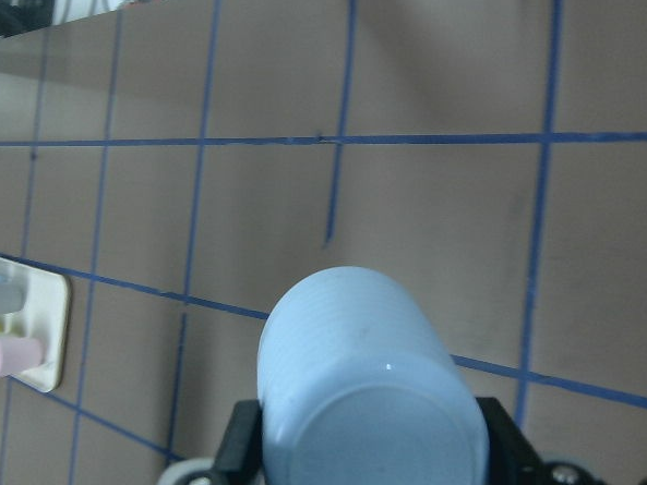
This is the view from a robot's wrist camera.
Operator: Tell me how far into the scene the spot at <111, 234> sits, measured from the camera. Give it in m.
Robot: It's 0.876 meters away.
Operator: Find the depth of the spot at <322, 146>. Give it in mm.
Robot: About 652 millimeters.
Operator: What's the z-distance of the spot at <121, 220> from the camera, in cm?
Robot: Depth: 86.6 centimeters.
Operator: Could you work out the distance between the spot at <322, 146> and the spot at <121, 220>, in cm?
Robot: Roughly 41.2 centimeters in a straight line.
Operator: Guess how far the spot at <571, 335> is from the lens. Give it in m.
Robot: Around 0.484 meters.
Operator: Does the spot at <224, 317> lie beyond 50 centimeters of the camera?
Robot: Yes.
